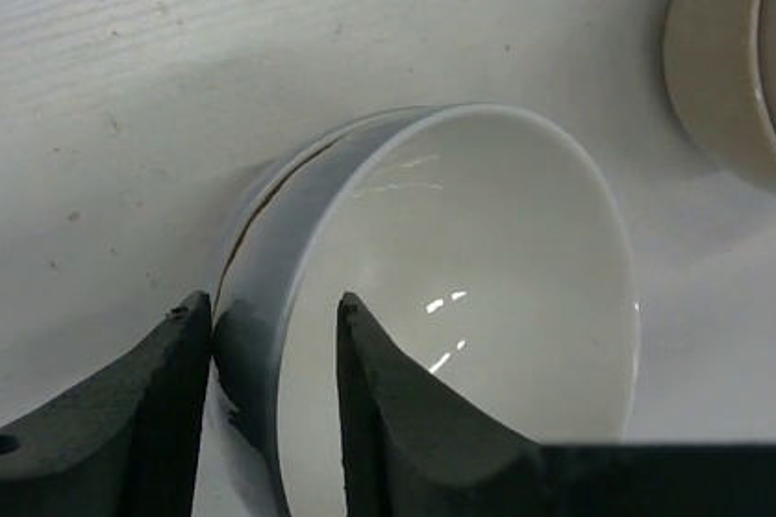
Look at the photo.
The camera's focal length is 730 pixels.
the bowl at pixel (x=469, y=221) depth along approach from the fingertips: 0.06 metres
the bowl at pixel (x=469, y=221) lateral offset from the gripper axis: right by 0.05 metres
